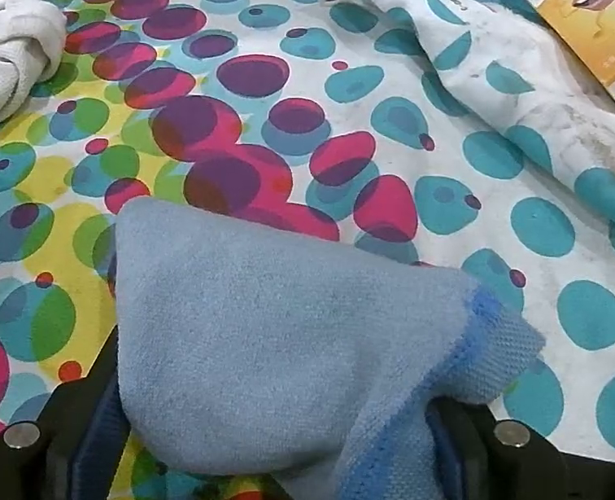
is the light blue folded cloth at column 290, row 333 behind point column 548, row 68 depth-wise No
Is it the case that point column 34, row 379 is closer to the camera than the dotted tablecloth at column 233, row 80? Yes
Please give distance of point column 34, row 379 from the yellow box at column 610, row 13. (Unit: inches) Looks like 9.0 inches.
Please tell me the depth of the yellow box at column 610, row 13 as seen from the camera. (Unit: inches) 6.0 inches.
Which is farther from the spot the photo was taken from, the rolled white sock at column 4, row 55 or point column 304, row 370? The rolled white sock at column 4, row 55 is further away.
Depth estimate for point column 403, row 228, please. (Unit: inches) Estimated at 5.7 inches.
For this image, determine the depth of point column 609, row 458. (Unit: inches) 4.3 inches or so.
